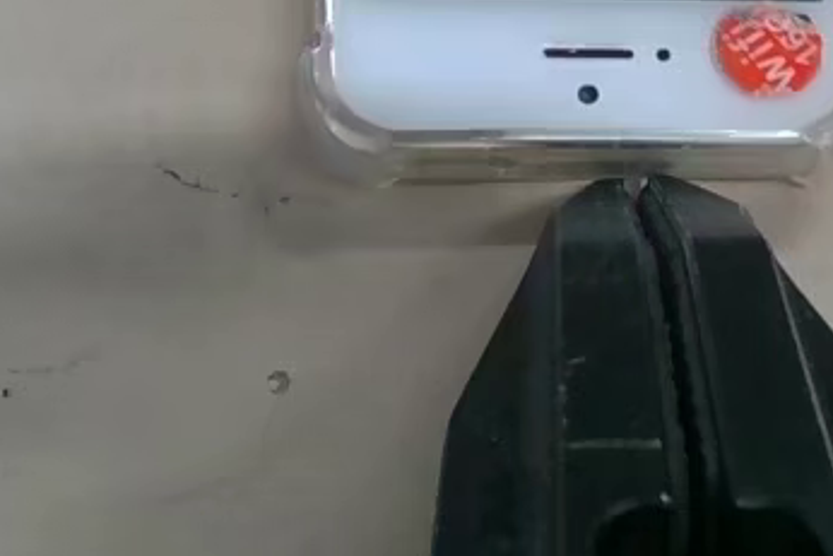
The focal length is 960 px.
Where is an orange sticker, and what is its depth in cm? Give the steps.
Pixel: (769, 51)
Opposite edges: (716, 52), (822, 52)
Size in pixels = 822 − 716 = 106 px
Actual size ≈ 1.1 cm
Distance = focal length × actual size / size in pixels = 960 × 1.1 / 106 = 10.0 cm
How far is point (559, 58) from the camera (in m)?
0.101
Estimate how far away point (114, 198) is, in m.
0.104
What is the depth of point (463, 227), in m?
0.102
